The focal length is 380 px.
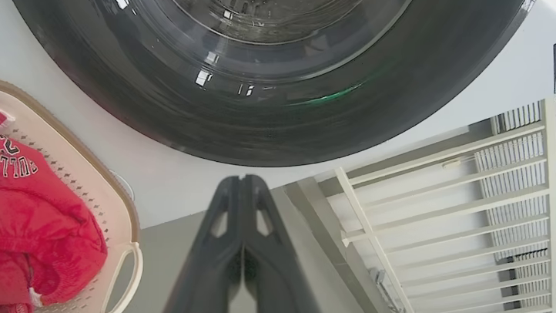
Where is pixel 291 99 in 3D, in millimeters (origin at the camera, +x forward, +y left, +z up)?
(418, -15, 64)

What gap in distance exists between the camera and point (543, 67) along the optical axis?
427mm

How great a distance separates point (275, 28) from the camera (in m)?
0.417

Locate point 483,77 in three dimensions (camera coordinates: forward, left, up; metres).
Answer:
(0.429, -0.226, 0.088)

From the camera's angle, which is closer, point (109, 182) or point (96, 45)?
point (96, 45)

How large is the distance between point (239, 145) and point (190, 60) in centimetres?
11.3

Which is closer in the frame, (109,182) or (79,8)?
(79,8)

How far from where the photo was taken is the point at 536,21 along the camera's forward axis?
0.390 meters

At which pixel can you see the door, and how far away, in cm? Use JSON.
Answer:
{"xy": [487, 10], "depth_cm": 34.4}

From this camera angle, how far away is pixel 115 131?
1.561 ft

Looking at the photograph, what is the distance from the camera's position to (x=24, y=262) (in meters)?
0.405

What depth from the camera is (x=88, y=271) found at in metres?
0.458

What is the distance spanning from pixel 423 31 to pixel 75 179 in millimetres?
455

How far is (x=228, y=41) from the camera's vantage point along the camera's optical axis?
424 mm

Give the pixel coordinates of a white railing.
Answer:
(440, 227)

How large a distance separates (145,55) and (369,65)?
23.5 cm

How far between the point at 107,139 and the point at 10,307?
219 millimetres

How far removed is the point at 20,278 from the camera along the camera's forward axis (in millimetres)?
393
